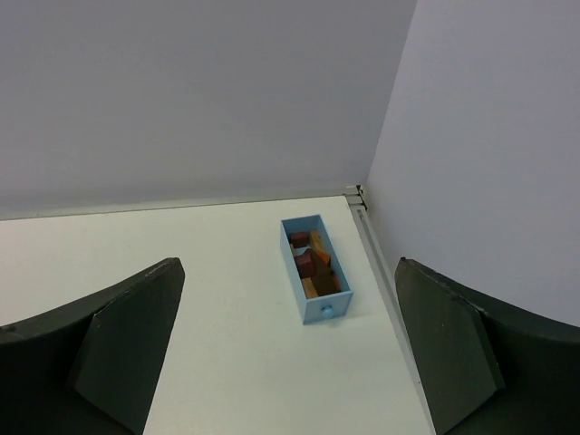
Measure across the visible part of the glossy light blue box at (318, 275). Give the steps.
Actual size: about 18.3 cm
Edges: (301, 217), (331, 318)
Apparent size = sqrt((331 - 301)^2 + (318 - 217)^2) = 105 px
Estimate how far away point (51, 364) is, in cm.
6.9
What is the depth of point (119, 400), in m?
0.10
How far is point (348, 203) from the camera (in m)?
0.77
